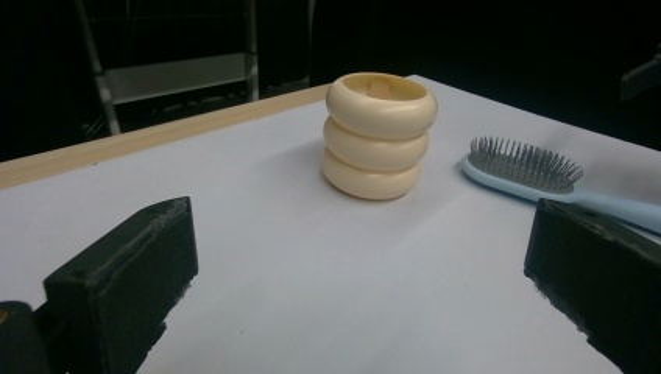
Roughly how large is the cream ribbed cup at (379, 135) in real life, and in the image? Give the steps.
Actual size ≈ 12.9 cm
Opposite edges: (376, 199), (383, 74)
Size in pixels = √((383 - 376)² + (199 - 74)²) = 125 px
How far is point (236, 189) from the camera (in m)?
0.327
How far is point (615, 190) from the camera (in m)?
0.392
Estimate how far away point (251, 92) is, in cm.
188.9
